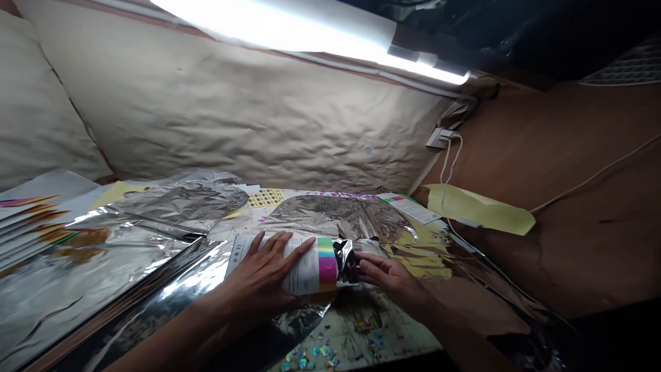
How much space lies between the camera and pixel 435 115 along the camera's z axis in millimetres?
581

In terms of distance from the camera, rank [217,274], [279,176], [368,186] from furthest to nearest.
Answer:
[368,186]
[279,176]
[217,274]

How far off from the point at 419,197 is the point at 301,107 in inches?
28.15

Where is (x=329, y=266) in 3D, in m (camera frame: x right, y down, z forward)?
(0.012, 0.194, 0.295)

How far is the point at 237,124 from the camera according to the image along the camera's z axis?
19.52 inches

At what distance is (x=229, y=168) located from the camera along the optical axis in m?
0.592

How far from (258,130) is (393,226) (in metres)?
0.618

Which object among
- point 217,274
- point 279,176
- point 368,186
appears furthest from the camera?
point 368,186

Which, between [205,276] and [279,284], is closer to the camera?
[279,284]

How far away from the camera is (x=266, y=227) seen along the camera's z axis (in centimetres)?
45.7

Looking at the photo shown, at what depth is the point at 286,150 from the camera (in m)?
0.575

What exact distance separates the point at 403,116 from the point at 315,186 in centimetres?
46.9

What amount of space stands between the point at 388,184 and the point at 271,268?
0.664m

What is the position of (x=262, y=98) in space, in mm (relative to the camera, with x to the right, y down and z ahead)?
(-171, -327, 458)

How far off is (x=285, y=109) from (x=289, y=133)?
8.6cm

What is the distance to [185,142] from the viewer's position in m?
0.514

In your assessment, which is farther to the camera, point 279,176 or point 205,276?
point 279,176

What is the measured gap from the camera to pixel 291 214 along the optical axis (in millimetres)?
540

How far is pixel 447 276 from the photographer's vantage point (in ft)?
1.336

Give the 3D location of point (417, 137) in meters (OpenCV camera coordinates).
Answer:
(0.367, -0.250, 0.627)

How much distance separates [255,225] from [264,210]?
0.273ft

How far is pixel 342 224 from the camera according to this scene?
532mm

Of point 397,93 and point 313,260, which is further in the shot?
point 397,93
